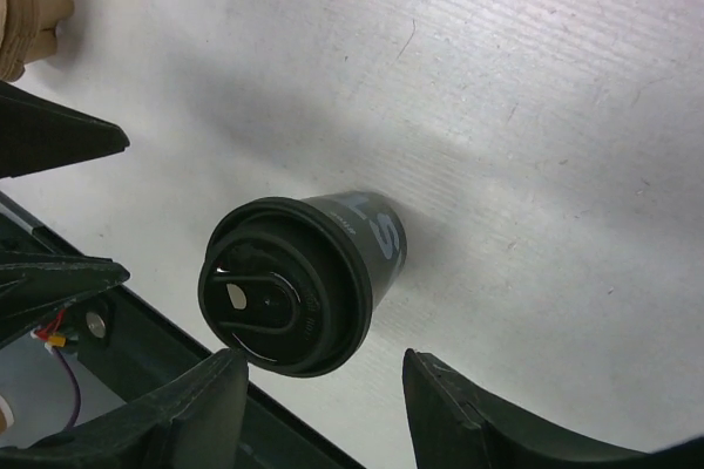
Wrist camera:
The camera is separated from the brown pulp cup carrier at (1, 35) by 31.4 cm.
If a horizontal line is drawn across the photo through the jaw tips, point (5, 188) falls above it.
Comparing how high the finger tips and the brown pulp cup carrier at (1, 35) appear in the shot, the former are lower.
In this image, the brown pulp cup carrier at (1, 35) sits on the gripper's left.
